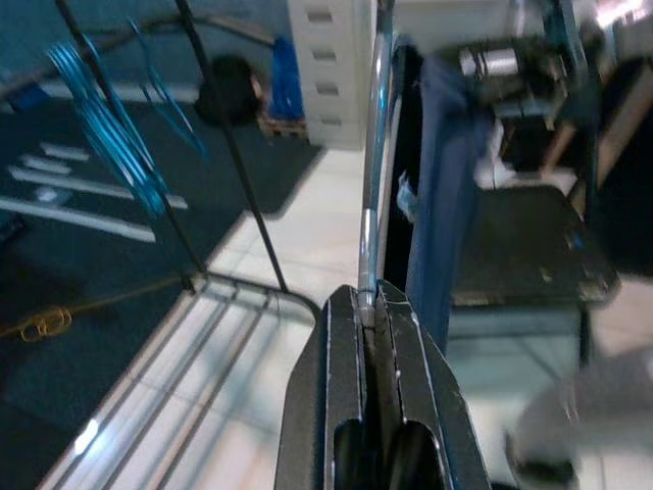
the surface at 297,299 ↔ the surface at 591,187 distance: 751mm
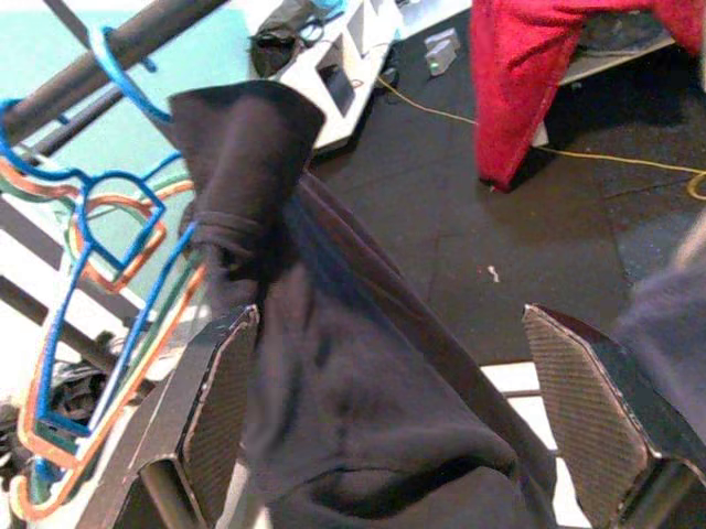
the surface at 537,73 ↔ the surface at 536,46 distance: 55mm
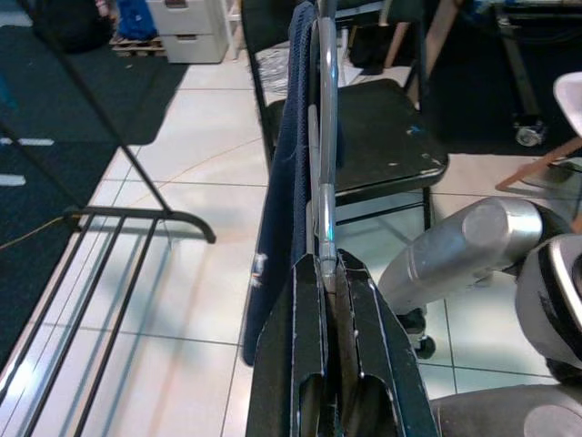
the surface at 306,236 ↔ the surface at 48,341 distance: 1127mm
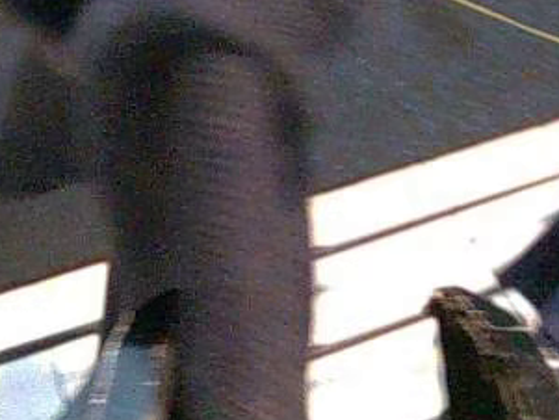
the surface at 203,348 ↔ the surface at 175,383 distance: 5mm
